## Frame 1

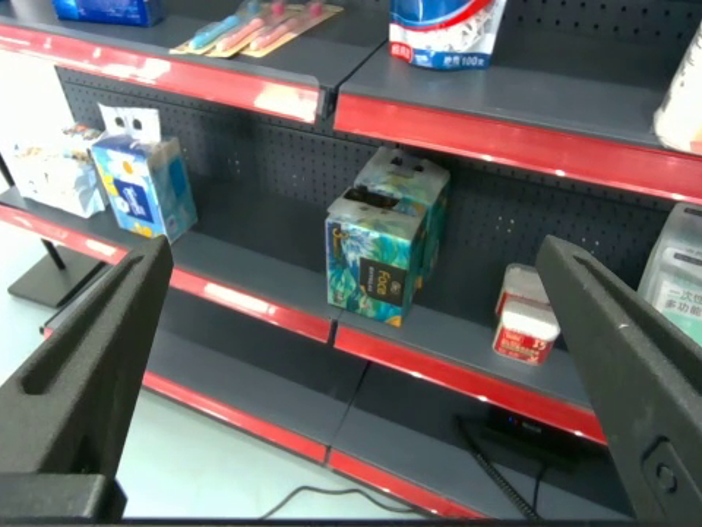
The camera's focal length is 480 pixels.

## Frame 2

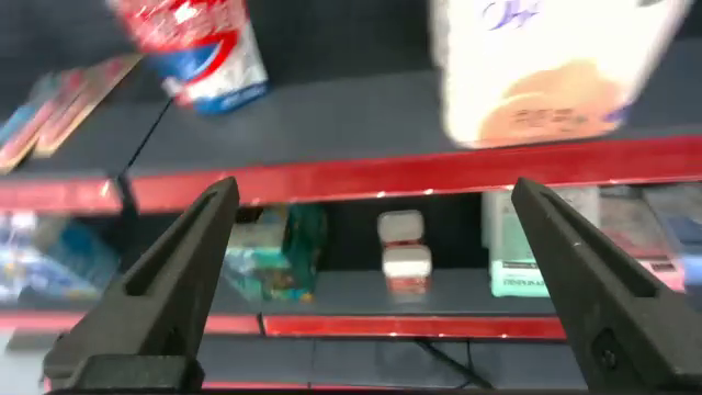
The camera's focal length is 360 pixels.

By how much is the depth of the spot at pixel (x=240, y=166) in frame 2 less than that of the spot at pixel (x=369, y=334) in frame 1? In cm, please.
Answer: 42.1
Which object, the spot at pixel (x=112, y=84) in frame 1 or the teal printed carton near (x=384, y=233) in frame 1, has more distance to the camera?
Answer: spot at pixel (x=112, y=84) in frame 1
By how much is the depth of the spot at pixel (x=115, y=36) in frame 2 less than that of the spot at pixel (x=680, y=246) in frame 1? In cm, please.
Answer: 15.5
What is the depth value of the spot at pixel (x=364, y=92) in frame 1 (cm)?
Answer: 51.8
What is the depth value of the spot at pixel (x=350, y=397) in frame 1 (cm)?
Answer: 109.8
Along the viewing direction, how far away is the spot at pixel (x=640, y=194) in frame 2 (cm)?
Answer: 67.4
